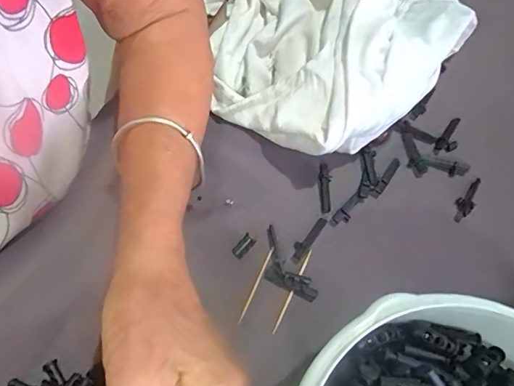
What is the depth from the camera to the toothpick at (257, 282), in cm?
27.7
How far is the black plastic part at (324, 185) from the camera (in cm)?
30.0
